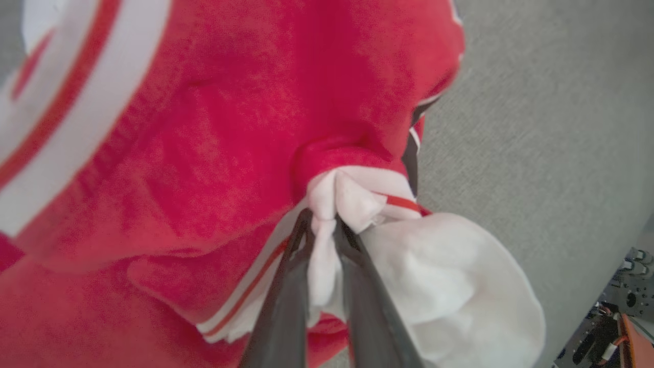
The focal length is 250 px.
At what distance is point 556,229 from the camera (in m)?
0.141

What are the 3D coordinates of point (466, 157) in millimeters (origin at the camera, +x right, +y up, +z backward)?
(74, 11, -133)

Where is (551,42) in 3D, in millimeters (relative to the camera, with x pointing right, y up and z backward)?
(135, 81, -144)

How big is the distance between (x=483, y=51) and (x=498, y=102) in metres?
0.030

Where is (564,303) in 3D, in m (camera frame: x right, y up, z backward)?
(0.148, -0.079, -0.148)

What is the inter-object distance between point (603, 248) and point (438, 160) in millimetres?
127

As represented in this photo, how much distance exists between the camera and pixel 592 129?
146mm

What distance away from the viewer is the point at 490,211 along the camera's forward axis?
13.5 centimetres

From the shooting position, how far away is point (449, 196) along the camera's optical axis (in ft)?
0.432

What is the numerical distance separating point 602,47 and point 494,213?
0.447 feet

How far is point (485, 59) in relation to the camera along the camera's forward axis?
137 millimetres

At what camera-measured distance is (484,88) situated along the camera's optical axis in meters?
0.136

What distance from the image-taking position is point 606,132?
0.485ft

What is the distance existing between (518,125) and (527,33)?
0.057m

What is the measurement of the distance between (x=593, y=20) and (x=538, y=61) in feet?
0.199

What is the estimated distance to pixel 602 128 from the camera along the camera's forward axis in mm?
147

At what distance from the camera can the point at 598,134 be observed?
14.7cm

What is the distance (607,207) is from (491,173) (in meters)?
0.089
